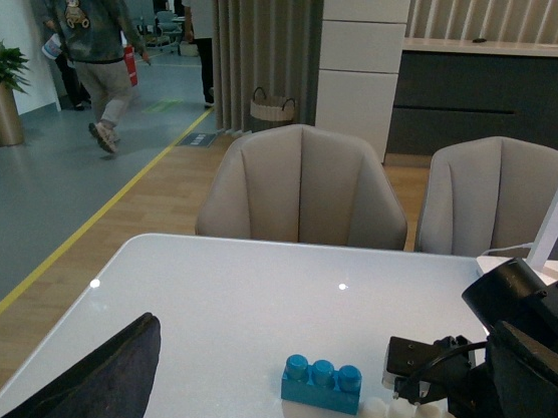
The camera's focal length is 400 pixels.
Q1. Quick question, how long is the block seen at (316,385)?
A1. around 9.4 centimeters

